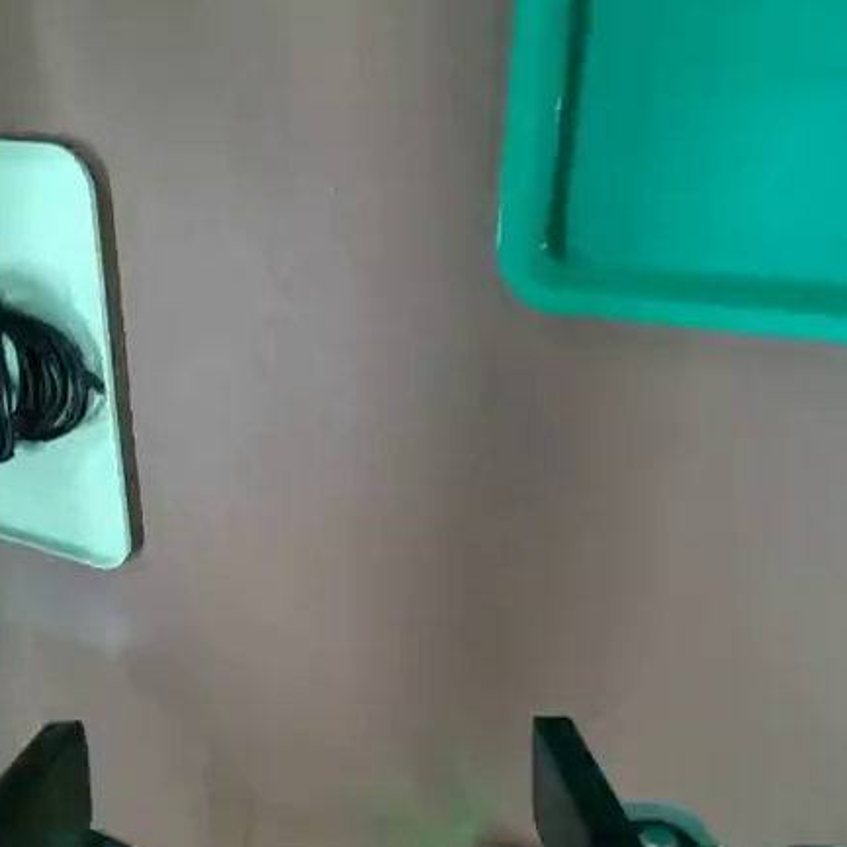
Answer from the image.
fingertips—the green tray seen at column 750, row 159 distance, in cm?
39.5 centimetres
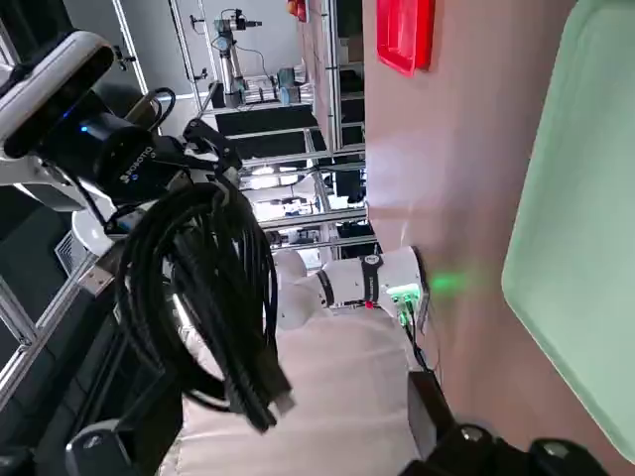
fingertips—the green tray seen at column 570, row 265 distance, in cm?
39.0 centimetres
